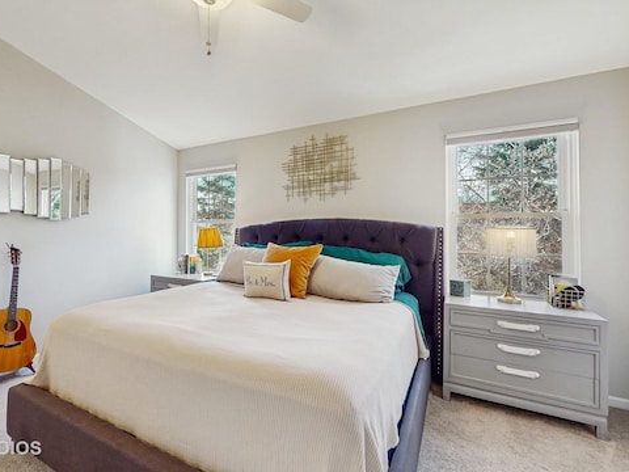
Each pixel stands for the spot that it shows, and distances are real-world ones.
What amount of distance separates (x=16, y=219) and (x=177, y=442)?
255cm

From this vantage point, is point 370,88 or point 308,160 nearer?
point 370,88

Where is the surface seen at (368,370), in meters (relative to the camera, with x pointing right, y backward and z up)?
(0.17, -1.18, -0.45)

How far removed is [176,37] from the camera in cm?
230

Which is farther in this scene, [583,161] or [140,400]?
[583,161]

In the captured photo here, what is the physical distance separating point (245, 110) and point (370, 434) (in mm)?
2933

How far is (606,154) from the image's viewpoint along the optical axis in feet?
8.19

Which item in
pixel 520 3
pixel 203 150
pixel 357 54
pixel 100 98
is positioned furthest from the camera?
pixel 203 150

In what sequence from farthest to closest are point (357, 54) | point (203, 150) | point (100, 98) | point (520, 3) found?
1. point (203, 150)
2. point (100, 98)
3. point (357, 54)
4. point (520, 3)

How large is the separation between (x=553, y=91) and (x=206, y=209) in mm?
3438

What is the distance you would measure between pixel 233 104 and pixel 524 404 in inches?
124

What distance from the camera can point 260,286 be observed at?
2284 mm

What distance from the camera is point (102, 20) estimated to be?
7.12 ft

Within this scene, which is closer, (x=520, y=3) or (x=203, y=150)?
(x=520, y=3)

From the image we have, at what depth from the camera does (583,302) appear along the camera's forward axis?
2.53 m

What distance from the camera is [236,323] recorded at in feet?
5.22

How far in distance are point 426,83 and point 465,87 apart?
0.30m

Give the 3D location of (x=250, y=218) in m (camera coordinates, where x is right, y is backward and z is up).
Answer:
(-0.72, -3.70, 0.20)

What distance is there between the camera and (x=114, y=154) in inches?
131

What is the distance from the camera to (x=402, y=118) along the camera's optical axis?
3.04m

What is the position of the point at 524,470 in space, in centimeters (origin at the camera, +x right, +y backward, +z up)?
(99, -177, -112)

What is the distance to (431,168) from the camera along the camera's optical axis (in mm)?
2932

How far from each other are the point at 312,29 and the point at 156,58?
126 centimetres
